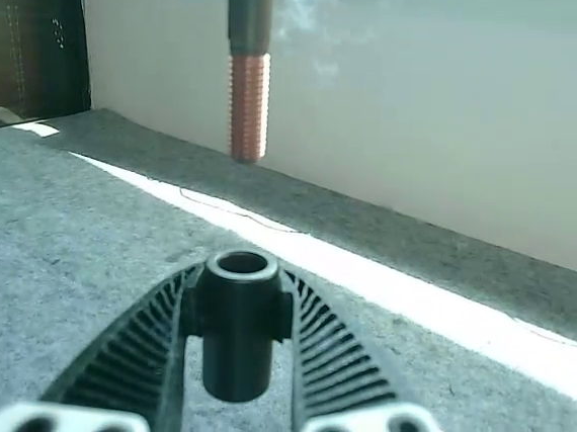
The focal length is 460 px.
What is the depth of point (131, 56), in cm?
68.2
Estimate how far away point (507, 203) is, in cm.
43.7
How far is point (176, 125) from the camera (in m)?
0.671
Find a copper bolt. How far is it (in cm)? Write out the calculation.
Location: (249, 70)
Endpoints: (249, 162), (250, 56)
Size in pixels = sqrt((250 - 249)**2 + (162 - 56)**2) = 106 px
Physical size ~ 2.5 cm
Distance from the camera = focal length * physical size / size in pixels = 460 * 2.5 / 106 = 10.8 cm
